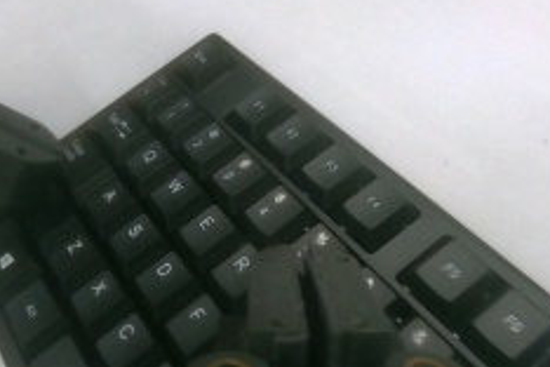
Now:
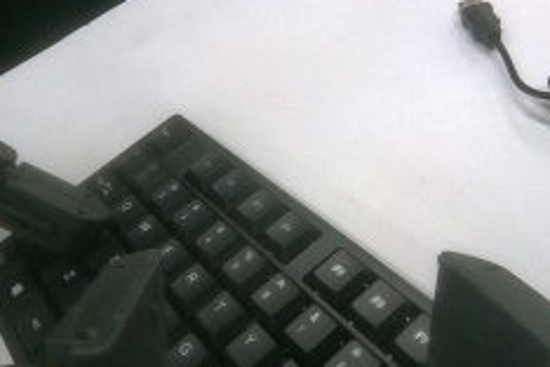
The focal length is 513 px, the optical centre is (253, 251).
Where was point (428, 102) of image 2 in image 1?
[547, 34]
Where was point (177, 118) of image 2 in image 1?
[214, 39]
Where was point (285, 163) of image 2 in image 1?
[354, 107]
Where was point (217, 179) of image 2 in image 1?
[273, 127]
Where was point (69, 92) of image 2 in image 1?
out of view
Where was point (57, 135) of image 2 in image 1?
[58, 53]
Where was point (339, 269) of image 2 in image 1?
[453, 269]
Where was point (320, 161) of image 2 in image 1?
[402, 107]
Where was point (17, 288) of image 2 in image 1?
[6, 258]
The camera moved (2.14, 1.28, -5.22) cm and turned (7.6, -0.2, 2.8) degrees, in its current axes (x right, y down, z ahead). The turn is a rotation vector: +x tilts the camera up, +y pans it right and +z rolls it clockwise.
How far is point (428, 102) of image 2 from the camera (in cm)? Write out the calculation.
In image 1: (547, 34)
Lens distortion: small
Without the rotation = (547, 34) rotated by (-7.6, 0.2, -2.8) degrees = (527, 97)
Parallax in x = 527 - 428 = 99 px
Pixels from centre = 527 - 253 = 274 px
Depth = (focal length · move right - pixels from centre · move ahead) / parallax = (513 · 2.14 - 274 · (-5.22)) / 99 = (1097.82 - (-1430.28)) / 99 = 2528.1 / 99 = 25.5 cm
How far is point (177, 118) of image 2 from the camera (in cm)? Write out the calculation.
In image 1: (214, 39)
Lens distortion: small
Without the rotation = (214, 39) rotated by (-7.6, 0.2, -2.8) degrees = (209, 117)
Parallax in x = 209 - 177 = 32 px
Pixels from centre = 209 - 253 = -44 px
Depth = (focal length · move right - pixels from centre · move ahead) / parallax = (513 · 2.14 - (-44) · (-5.22)) / 32 = (1097.82 - 229.68) / 32 = 868.14 / 32 = 27.1 cm
